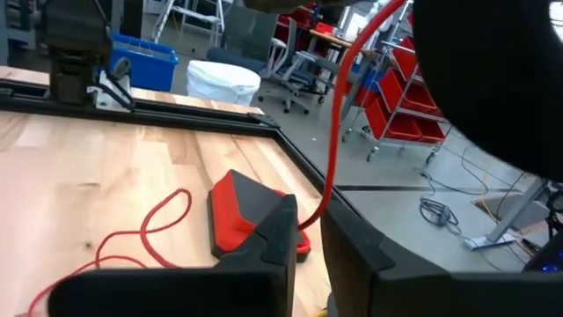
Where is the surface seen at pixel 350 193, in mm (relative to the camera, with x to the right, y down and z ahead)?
(533, 264, 2248)

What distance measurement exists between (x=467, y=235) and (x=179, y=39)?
4229mm

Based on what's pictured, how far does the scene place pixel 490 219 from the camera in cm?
264.9

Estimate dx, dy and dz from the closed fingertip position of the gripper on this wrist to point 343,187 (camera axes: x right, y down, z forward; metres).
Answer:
(0.478, 0.202, 2.191)

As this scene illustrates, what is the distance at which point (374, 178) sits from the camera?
265.2cm

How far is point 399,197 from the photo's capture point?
8.055 ft

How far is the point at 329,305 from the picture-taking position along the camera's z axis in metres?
0.247

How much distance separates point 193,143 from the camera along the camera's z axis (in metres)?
0.489

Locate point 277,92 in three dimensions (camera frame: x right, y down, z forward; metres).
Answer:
(-0.071, -0.866, 3.693)

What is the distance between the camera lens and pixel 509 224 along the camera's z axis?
221.6 cm

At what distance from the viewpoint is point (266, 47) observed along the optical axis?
9.216ft

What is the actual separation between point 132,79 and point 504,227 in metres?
2.873

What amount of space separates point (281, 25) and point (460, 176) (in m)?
2.852

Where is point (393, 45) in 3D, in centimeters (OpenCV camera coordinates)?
(109.5, -113.2, 280.2)

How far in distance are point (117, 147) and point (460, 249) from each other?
2.297 meters

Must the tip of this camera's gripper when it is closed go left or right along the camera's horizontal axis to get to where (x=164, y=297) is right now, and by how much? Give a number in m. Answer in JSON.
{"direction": "left", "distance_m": 0.025}

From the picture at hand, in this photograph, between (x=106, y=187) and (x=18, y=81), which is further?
(x=18, y=81)

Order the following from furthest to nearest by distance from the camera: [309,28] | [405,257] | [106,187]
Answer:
[309,28]
[106,187]
[405,257]

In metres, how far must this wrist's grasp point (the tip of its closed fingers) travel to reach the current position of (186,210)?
0.267

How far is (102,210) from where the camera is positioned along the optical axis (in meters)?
0.300

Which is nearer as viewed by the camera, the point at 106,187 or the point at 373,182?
the point at 106,187

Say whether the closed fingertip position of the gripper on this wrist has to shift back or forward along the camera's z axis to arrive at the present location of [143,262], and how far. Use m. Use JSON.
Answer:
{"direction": "forward", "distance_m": 0.152}

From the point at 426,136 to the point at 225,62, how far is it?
7.747 feet

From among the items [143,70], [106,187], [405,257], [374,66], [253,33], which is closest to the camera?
[405,257]

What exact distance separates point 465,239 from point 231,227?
8.033 ft

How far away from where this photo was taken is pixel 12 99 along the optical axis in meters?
0.395

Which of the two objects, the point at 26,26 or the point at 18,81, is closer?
the point at 18,81
